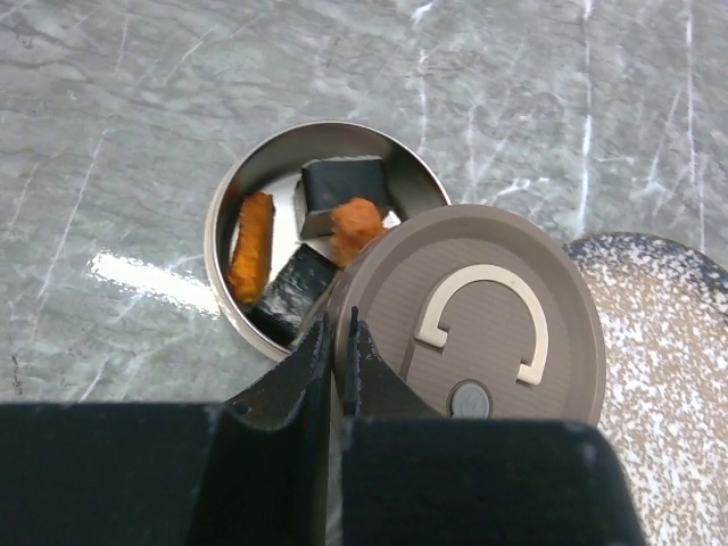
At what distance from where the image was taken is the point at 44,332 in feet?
0.665

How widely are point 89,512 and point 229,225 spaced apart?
0.170 metres

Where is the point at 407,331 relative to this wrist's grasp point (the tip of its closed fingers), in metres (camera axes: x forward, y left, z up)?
(0.009, -0.022, -0.002)

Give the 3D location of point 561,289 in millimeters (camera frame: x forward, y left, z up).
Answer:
(179, -80, -5)

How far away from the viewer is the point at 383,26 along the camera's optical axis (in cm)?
28.0

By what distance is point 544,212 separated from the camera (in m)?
0.292

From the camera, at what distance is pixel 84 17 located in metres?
0.230

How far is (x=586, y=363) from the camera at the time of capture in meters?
0.176

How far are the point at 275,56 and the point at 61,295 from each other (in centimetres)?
17.1

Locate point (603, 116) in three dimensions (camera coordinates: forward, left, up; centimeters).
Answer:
(32.0, -17.5, 11.6)

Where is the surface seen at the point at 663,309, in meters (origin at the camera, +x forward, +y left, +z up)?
(0.295, -0.202, -0.023)

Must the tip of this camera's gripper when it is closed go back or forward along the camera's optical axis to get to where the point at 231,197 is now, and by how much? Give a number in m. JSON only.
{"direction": "forward", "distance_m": 0.038}

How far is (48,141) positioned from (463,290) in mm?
211

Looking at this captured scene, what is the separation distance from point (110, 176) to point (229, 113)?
7.0 cm

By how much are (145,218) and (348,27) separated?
16.8 cm

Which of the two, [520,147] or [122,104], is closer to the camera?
[122,104]

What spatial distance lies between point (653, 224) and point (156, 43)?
342 mm

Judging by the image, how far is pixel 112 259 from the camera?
0.216 m

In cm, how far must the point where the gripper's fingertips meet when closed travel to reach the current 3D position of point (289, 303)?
4.5

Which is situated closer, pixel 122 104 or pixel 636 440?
pixel 122 104

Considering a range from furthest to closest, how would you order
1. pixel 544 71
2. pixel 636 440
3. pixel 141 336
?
pixel 544 71, pixel 636 440, pixel 141 336

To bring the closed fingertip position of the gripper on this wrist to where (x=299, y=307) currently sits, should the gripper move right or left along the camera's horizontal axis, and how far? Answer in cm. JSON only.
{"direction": "left", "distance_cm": 2.0}

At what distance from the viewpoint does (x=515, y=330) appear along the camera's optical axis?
16.9 centimetres

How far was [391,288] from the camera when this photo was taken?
0.519ft

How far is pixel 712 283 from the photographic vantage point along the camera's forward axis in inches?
11.74

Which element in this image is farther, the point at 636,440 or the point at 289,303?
the point at 636,440

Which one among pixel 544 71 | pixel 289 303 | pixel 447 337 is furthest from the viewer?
pixel 544 71
